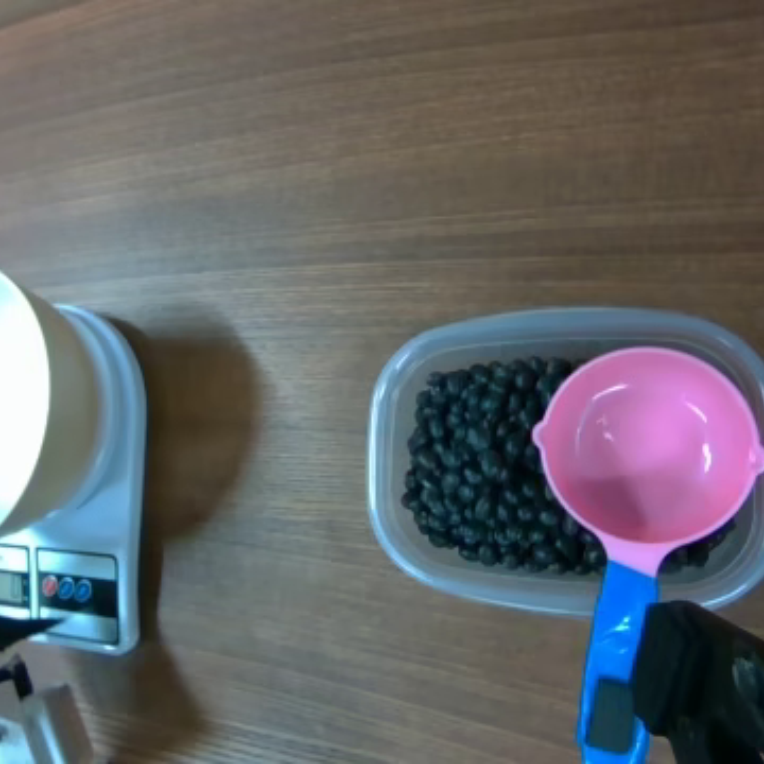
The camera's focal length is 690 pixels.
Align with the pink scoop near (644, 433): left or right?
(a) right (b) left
(a)

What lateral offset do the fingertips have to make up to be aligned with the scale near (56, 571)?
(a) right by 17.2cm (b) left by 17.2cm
(b)

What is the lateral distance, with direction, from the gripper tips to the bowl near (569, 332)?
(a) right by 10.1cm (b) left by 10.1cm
(a)

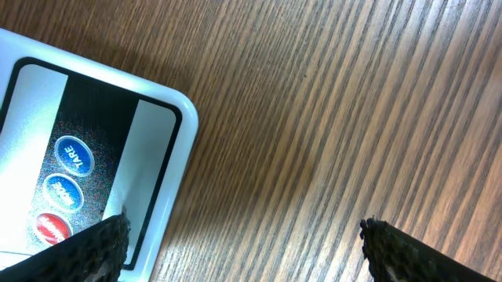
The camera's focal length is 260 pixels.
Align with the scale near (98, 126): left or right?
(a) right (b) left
(b)

